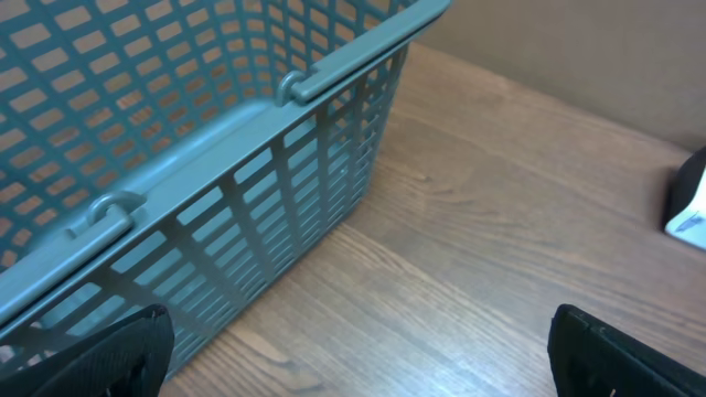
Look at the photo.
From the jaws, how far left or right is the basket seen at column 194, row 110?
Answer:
left by 20.2 cm
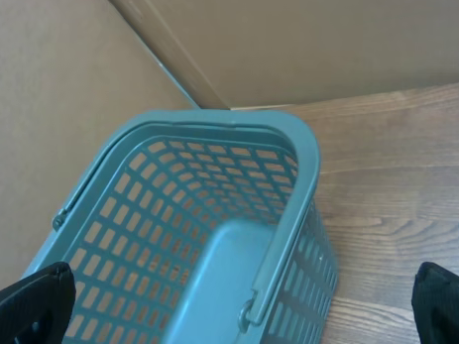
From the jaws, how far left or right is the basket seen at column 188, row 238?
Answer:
left by 7.9 cm
